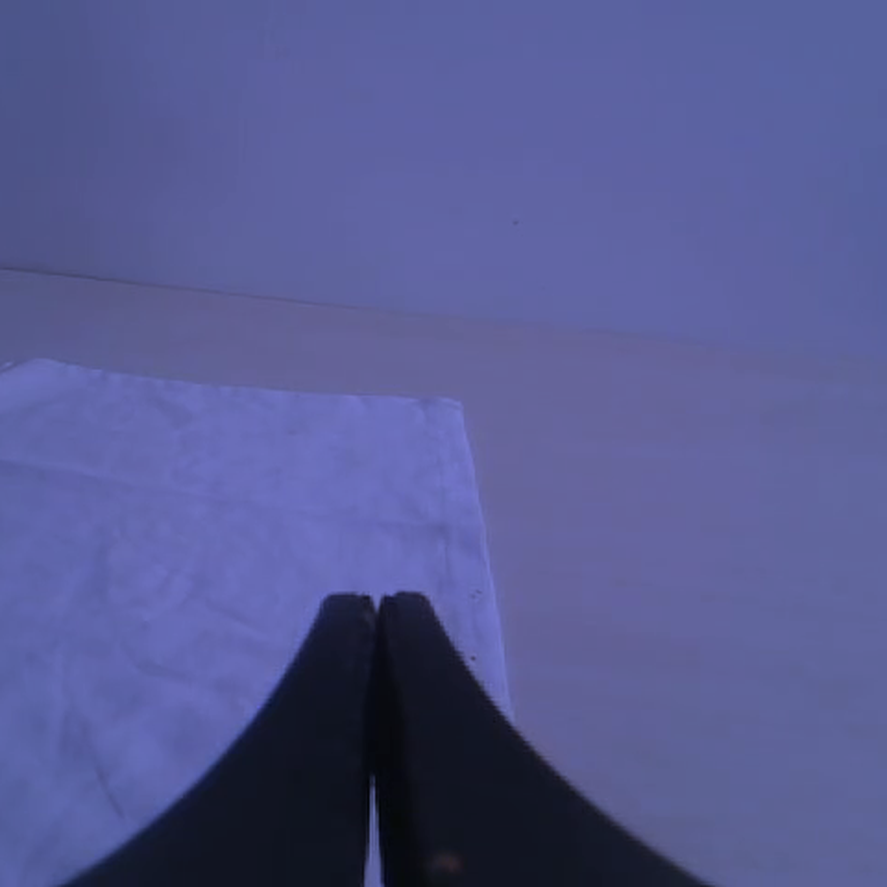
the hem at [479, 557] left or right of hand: Right.
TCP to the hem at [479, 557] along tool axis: 29 cm.
